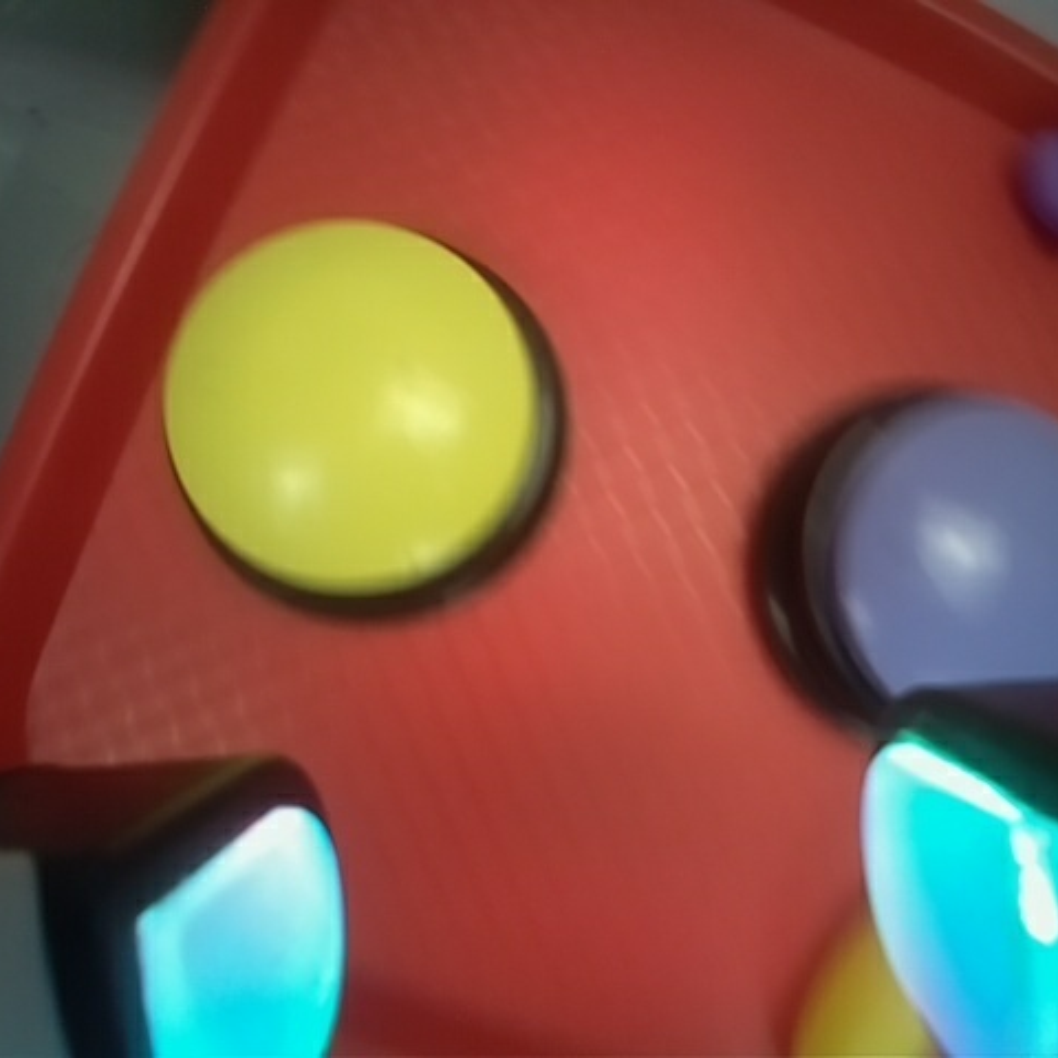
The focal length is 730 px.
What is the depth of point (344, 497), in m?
0.133
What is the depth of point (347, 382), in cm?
13.3
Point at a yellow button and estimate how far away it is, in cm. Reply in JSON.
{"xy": [355, 395], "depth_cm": 13.3}
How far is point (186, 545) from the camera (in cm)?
16.1
